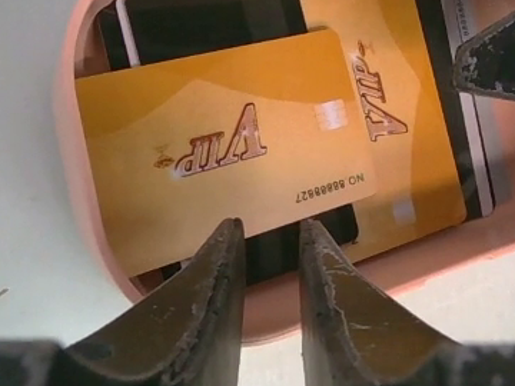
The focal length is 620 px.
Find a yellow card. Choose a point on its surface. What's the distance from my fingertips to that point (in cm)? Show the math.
Where the fingertips would meet: at (270, 234), depth ≈ 14.9 cm
Yellow card: at (225, 130), depth ≈ 17.6 cm
Forward = object depth - fingertip depth = 17.6 - 14.9 = 2.7 cm
Right of the fingertips ≈ -1.3 cm
Down from the fingertips ≈ -2.6 cm
Straight-line distance = √(forward² + right² + down²) = √(2.7² + (-1.3)² + (-2.6)²) = 4.0 cm
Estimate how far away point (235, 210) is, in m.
0.176
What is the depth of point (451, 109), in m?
0.219
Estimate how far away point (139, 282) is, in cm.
16.4
